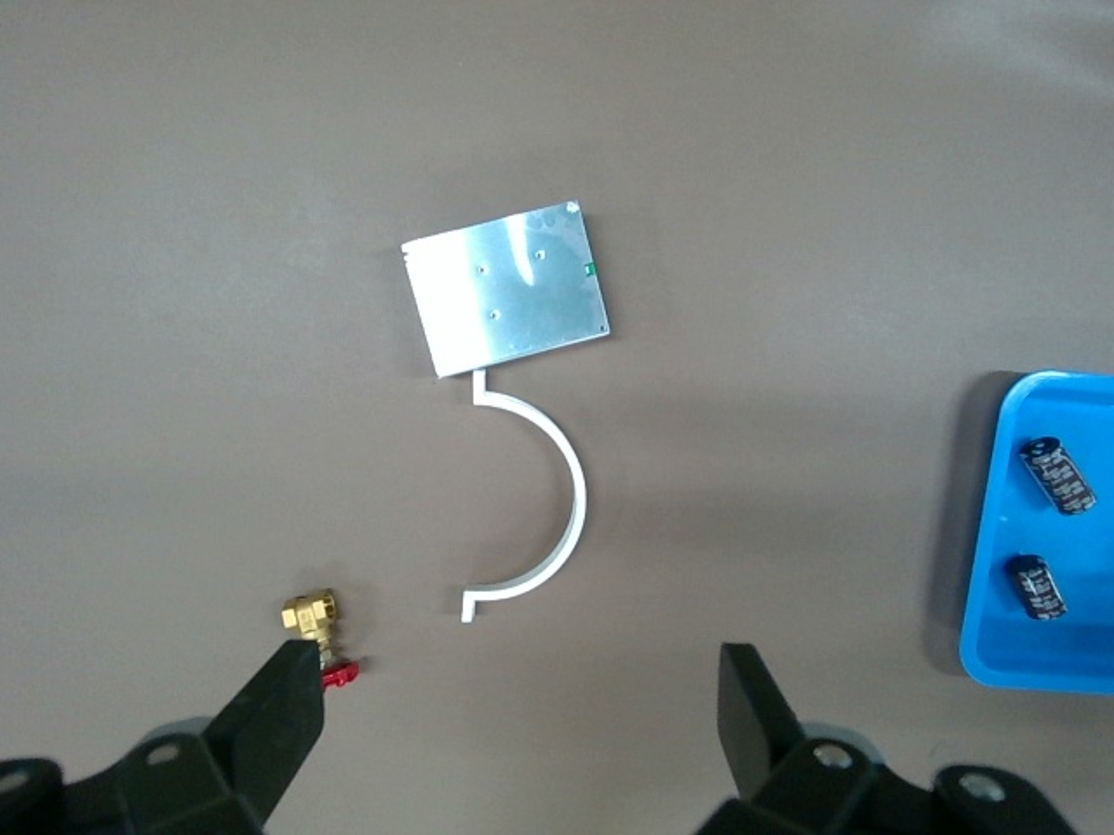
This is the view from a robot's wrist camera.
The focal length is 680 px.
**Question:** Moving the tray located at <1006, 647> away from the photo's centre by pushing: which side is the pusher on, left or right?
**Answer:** left

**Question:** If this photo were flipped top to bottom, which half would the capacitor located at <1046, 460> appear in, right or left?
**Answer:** right

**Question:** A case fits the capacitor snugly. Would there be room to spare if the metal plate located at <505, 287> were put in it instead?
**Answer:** no

